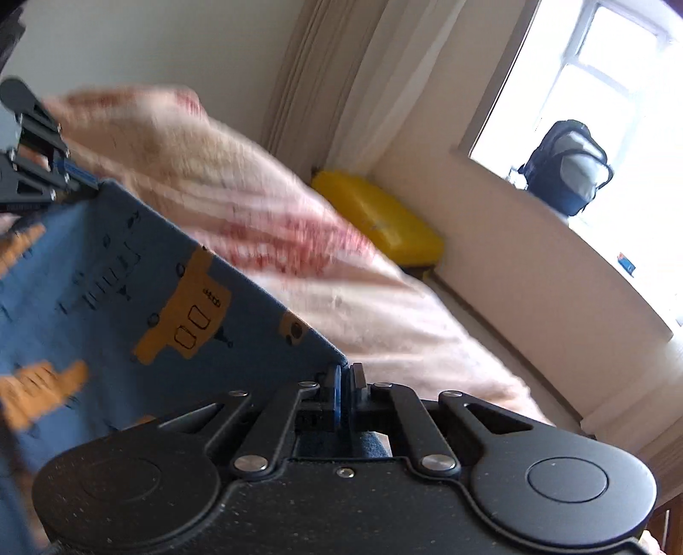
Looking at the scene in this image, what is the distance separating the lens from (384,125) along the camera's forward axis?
137.1 cm

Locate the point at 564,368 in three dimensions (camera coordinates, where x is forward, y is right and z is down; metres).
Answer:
(1.157, 1.004, 0.340)

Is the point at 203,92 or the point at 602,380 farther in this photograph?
the point at 203,92

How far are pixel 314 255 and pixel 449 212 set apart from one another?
1.26 metres

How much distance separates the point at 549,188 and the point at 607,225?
40.7cm

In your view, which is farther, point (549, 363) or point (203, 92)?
point (203, 92)

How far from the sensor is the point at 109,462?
0.154ft

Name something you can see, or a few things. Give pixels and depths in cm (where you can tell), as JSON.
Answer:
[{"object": "dark backpack", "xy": [568, 167], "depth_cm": 101.7}, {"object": "pants", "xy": [196, 309]}, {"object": "yellow case", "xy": [380, 214], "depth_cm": 133.5}]

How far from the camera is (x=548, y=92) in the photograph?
1.10 m

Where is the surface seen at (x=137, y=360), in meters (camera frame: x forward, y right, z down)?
(0.152, -0.118, 0.038)

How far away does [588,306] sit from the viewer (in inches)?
40.87

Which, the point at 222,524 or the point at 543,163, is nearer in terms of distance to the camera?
the point at 222,524

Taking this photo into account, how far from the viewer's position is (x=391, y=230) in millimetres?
1255

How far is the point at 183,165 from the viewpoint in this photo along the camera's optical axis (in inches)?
12.42

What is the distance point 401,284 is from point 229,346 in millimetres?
192

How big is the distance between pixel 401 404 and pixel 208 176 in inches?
12.99

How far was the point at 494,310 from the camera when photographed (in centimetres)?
135.7

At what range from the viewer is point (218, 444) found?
6.3 centimetres
